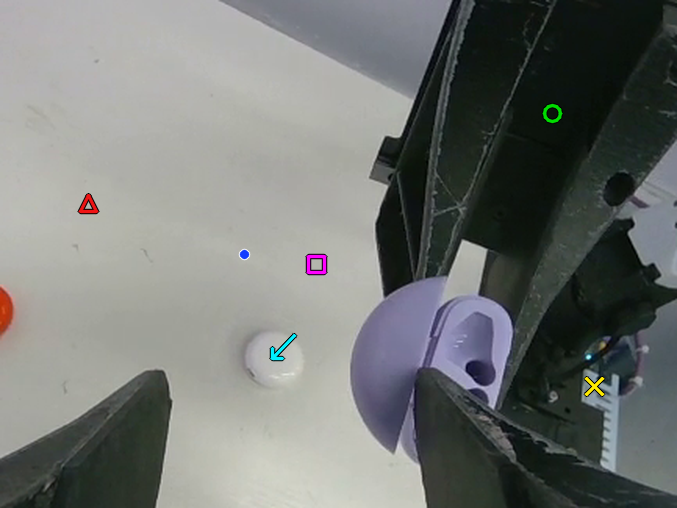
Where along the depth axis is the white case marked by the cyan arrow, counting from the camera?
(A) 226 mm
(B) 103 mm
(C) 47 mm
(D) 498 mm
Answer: (D)
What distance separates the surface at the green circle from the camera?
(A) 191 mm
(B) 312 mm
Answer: (A)
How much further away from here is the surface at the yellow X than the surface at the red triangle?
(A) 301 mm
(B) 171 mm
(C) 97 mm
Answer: (C)
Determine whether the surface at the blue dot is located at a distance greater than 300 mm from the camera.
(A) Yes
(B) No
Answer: (A)
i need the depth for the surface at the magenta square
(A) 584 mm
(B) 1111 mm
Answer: (A)
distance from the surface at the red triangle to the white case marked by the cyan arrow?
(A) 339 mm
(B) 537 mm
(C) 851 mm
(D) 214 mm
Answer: (D)
